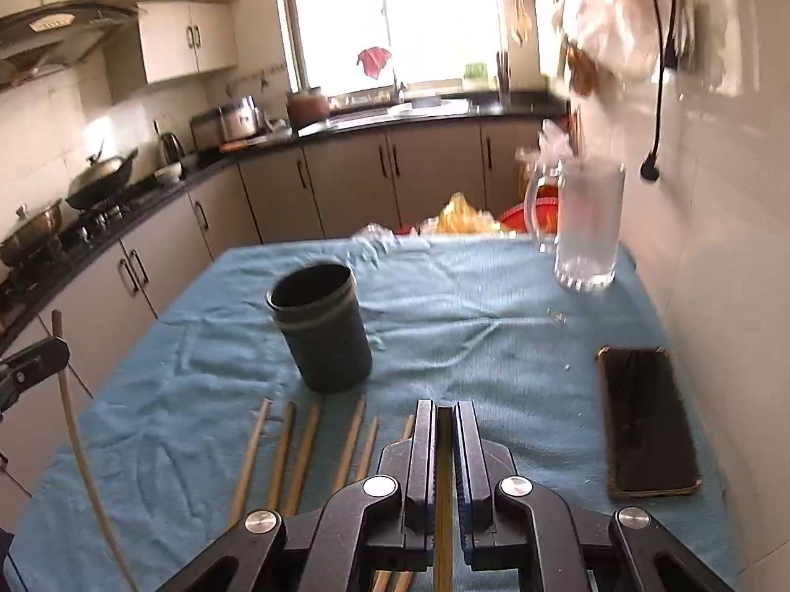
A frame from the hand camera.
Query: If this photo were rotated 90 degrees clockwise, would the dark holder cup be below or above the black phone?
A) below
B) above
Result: B
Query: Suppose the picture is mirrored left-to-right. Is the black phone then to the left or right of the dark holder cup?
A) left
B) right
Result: A
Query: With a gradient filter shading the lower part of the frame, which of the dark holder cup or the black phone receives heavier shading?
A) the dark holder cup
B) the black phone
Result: B
